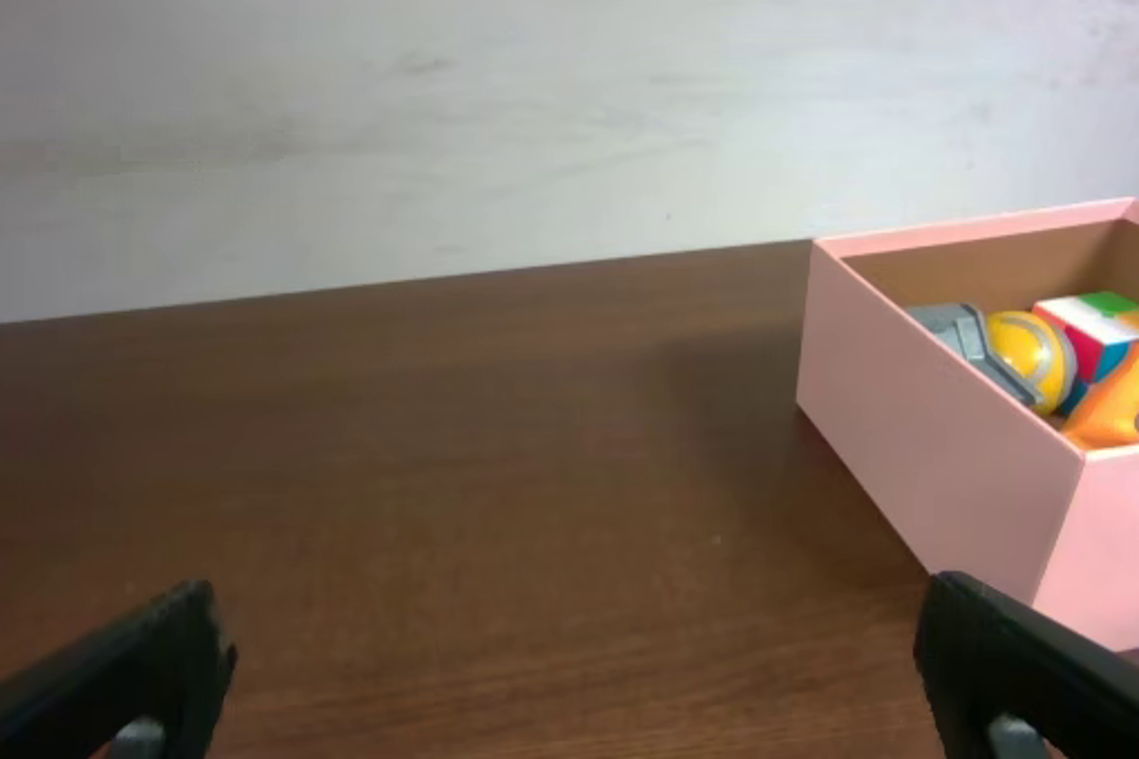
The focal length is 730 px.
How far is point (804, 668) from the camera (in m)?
0.277
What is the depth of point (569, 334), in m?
0.525
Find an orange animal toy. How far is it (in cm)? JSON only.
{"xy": [1137, 388], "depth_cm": 28.8}
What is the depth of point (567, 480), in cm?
38.5
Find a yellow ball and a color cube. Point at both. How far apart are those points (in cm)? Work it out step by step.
Yellow ball: at (1028, 341), depth: about 36.2 cm
Color cube: at (1102, 319), depth: about 38.4 cm
Offset across the image: about 5.5 cm
Depth offset = 38.4 - 36.2 = 2.2 cm
Distance = sqrt(offset across the image^2 + depth offset^2) = sqrt(5.5^2 + 2.2^2) = 5.9 cm
